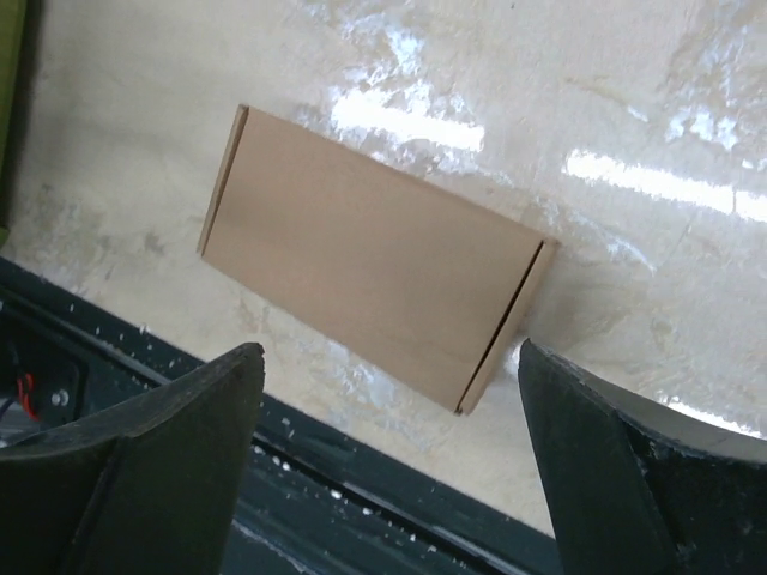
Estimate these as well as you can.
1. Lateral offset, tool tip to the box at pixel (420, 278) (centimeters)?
right by 1.4 cm
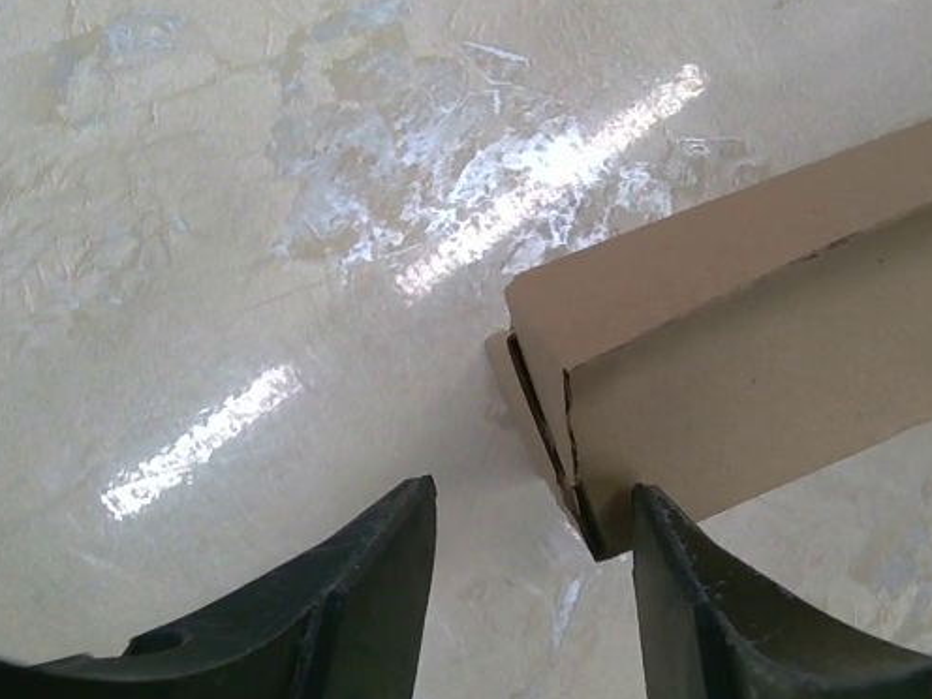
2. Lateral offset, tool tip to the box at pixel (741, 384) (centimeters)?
right by 4.2 cm
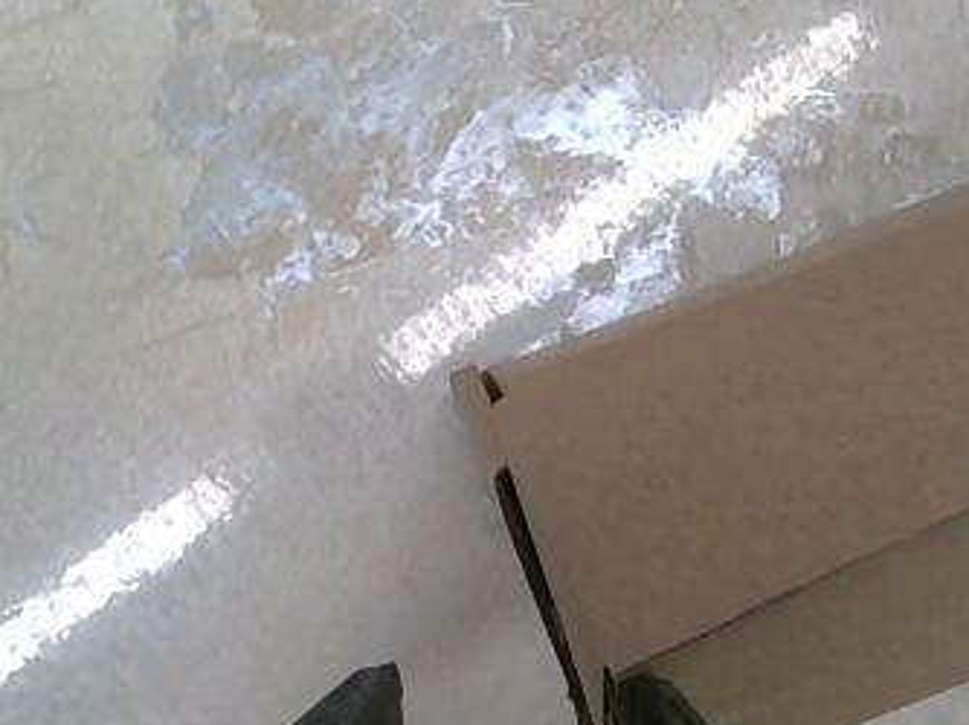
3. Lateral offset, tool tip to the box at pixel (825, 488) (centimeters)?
right by 4.0 cm
